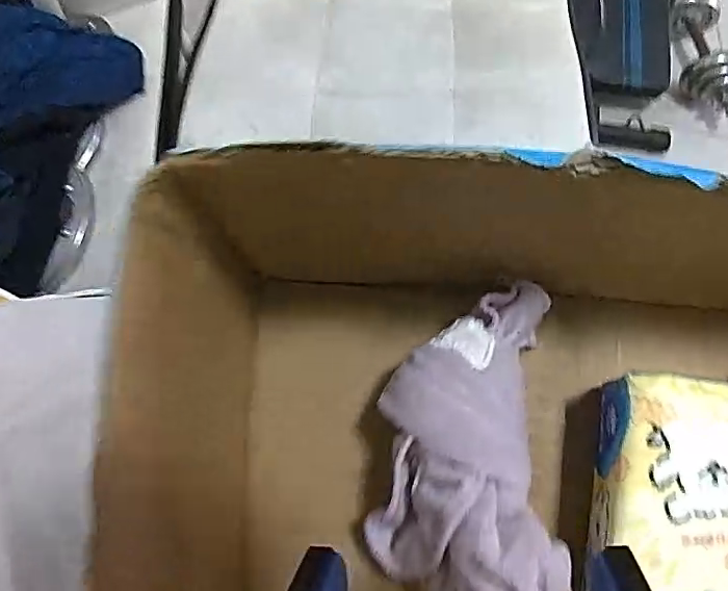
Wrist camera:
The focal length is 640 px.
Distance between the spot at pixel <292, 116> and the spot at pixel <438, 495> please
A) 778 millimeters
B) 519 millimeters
B

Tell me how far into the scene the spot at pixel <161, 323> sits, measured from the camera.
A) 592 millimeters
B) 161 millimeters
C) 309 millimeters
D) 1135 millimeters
B

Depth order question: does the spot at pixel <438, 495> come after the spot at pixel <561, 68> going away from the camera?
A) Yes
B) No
B

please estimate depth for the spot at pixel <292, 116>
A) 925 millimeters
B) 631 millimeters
B

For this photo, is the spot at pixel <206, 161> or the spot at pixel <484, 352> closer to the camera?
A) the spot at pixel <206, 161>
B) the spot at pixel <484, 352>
A

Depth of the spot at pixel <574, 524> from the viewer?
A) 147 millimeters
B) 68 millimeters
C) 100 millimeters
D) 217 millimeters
D

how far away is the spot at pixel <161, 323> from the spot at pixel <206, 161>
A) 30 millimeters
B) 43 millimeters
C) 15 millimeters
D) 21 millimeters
B

